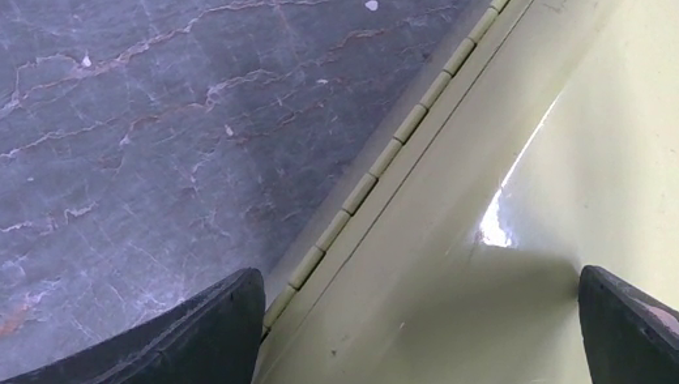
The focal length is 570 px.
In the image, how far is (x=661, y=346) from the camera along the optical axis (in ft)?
0.29

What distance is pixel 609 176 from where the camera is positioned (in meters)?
0.15

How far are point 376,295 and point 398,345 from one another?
14 millimetres

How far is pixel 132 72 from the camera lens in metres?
0.32

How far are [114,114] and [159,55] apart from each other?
0.130 feet

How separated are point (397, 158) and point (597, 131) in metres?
0.06

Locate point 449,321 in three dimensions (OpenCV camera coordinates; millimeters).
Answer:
(28, 33, 140)

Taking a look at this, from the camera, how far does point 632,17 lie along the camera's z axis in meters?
0.15

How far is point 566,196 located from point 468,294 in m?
0.04

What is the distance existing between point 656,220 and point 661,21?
0.187ft

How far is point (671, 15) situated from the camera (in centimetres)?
15.1

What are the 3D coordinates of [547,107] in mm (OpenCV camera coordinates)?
(55, -22, 143)

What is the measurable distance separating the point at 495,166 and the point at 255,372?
0.08m

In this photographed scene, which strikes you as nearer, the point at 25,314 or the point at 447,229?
the point at 447,229

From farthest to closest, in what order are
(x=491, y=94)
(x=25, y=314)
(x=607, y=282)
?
(x=25, y=314) > (x=491, y=94) > (x=607, y=282)

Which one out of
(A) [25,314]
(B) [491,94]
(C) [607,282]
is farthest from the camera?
(A) [25,314]

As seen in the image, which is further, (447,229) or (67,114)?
(67,114)

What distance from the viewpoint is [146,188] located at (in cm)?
32.2

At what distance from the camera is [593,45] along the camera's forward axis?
145mm

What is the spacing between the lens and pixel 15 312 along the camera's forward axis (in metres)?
0.31

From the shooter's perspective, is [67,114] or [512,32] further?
[67,114]

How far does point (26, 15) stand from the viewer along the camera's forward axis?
320 mm

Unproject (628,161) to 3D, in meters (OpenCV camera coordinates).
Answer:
(0.081, -0.009, 0.149)
